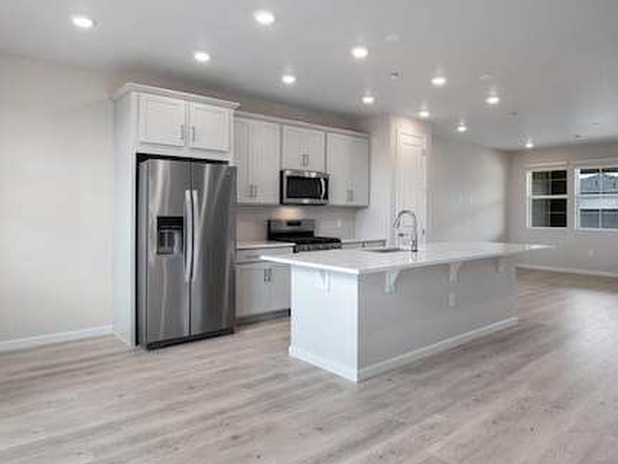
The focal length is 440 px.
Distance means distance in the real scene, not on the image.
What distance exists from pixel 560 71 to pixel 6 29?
15.7 feet

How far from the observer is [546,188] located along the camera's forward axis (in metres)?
9.27

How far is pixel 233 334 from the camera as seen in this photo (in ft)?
14.8

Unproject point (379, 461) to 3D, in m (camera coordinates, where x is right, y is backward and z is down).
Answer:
(0.35, -2.21, 1.13)

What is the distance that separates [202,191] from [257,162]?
1089 mm

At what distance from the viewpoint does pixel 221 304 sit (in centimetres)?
440

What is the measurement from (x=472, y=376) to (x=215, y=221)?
264 cm

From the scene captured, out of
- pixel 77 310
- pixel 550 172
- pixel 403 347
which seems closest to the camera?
pixel 403 347

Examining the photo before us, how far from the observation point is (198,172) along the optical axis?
4196mm

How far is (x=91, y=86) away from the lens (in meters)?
4.30

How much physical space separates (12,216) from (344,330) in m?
3.03

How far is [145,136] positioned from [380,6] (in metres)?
2.39

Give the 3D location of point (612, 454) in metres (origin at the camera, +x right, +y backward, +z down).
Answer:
(1.55, -2.21, 1.13)

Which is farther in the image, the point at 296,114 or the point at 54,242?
the point at 296,114

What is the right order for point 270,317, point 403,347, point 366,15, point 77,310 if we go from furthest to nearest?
point 270,317
point 77,310
point 403,347
point 366,15

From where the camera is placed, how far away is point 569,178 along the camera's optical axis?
8.72 meters

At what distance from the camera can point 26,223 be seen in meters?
4.04

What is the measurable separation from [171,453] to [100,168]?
2984 millimetres

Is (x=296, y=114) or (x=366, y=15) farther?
(x=296, y=114)

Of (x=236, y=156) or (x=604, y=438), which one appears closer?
(x=604, y=438)

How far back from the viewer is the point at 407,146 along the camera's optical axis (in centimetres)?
624

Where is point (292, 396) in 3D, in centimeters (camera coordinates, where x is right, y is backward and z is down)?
(-10, -299, 108)

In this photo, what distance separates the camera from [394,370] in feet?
11.2
